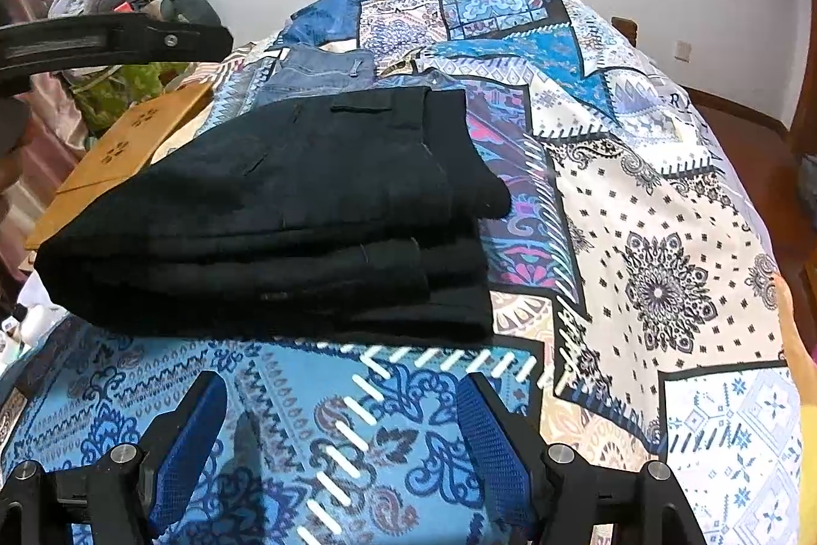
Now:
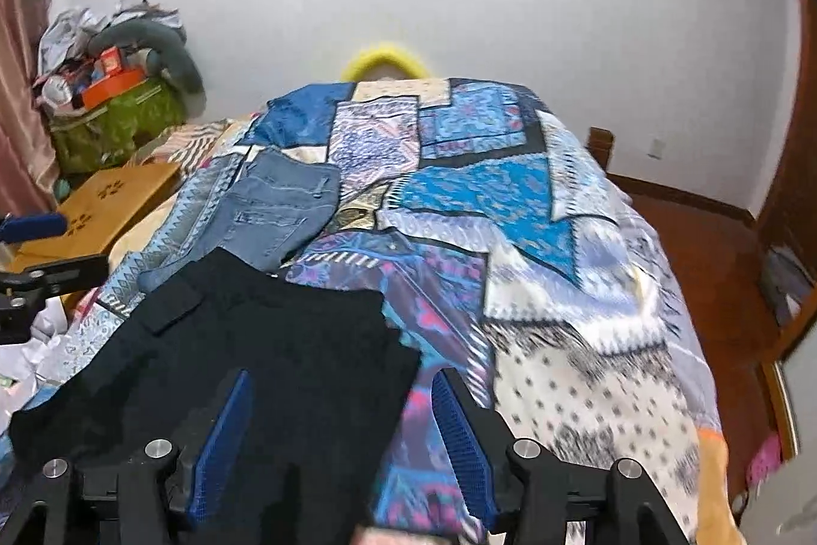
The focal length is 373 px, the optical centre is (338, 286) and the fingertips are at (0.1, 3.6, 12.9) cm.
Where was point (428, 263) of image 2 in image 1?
[471, 92]
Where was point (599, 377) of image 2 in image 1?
[656, 184]
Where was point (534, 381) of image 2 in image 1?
[594, 190]
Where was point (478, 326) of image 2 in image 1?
[529, 138]
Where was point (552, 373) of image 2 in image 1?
[609, 183]
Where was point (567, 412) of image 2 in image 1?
[632, 220]
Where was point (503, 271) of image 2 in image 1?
[544, 97]
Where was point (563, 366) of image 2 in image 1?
[619, 175]
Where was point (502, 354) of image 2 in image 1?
[558, 164]
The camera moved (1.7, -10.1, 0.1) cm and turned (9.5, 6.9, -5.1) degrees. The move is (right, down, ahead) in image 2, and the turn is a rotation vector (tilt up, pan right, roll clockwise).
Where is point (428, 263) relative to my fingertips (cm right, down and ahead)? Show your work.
In image 1: (471, 92)
Lens distortion: too large to triangulate
Estimated depth ≈ 34.3 cm
Right of the camera = (x - centre x) · depth / focal length = (428 - 338) · 34.3 / 373 = 8.3 cm
Down from the camera = (y - centre y) · depth / focal length = (263 - 286) · 34.3 / 373 = -2.1 cm
Offset = (right, down, depth) - fingertips = (8.3, -2.1, 34.3) - (0.1, 3.6, 12.9) = (8.2, -5.7, 21.4) cm
Between the fingers? no
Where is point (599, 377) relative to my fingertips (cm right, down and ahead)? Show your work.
In image 1: (656, 184)
Lens distortion: too large to triangulate
Estimated depth ≈ 25.2 cm
Right of the camera ≈ 22.0 cm
Down from the camera ≈ 7.7 cm
Offset = (right, down, depth) - fingertips = (22.0, 7.7, 25.2) - (0.1, 3.6, 12.9) = (21.9, 4.1, 12.3) cm
Between the fingers? no
